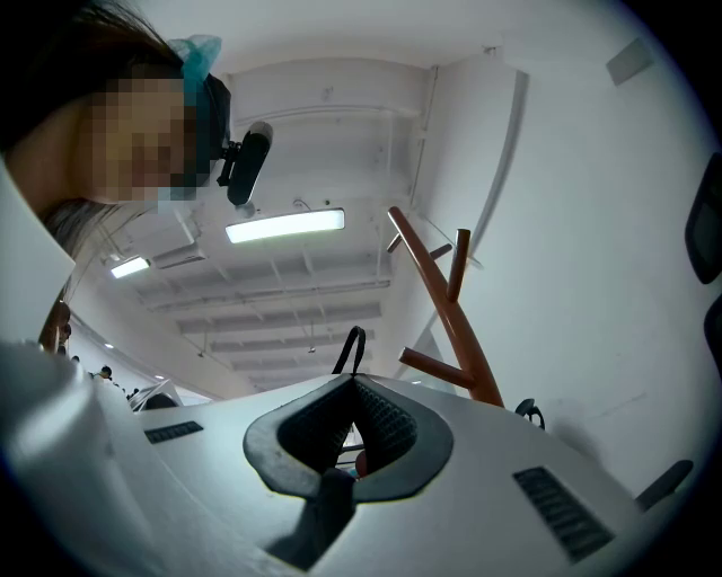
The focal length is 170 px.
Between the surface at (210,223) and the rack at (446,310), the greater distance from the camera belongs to the surface at (210,223).
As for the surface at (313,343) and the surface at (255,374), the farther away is the surface at (255,374).
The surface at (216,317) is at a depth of 3.28 metres.
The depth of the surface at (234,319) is 3.47 metres.
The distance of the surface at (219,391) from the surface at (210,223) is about 6.37 metres.
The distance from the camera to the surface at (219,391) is 4.63 metres.
